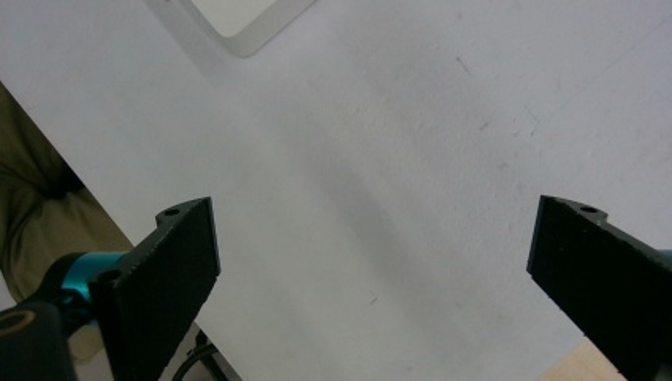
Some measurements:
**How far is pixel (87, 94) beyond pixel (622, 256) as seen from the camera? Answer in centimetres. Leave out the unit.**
15.6

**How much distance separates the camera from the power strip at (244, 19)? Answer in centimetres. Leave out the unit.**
19.1

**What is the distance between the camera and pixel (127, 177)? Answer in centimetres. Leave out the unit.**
22.4

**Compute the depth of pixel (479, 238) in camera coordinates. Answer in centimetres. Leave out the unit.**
21.2

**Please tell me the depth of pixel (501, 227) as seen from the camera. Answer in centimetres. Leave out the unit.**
21.2

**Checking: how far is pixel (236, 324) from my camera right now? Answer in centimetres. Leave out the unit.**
22.0

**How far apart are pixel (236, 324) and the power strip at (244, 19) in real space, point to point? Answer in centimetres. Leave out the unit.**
18.3

